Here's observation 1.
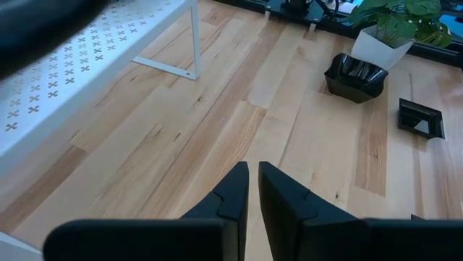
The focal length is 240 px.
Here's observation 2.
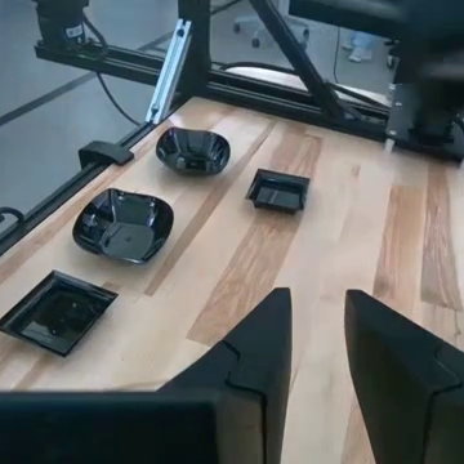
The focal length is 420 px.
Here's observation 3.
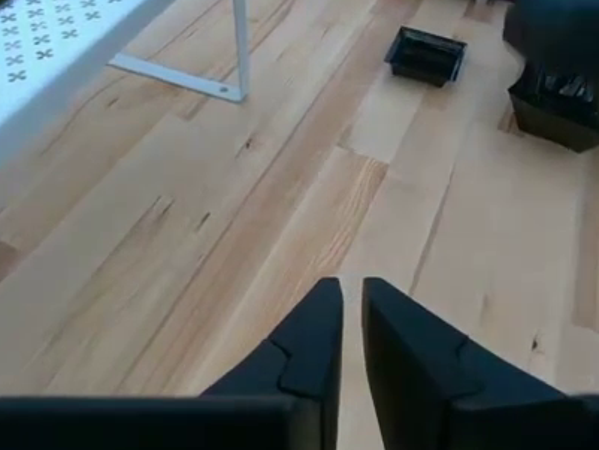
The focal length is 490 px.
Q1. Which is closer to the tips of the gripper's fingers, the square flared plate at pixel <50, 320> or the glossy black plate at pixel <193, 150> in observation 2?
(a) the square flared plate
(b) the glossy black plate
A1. a

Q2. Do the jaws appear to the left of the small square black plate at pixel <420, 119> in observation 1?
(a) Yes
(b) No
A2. a

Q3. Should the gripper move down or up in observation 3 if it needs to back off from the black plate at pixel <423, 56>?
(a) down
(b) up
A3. a

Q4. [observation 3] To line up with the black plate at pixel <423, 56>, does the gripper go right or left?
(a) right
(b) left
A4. a

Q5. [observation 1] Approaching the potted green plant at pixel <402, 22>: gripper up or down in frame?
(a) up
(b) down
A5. a

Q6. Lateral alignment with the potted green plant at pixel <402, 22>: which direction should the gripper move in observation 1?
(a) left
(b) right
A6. b

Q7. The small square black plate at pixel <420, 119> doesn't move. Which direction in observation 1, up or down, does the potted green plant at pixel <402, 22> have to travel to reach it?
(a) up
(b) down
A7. b

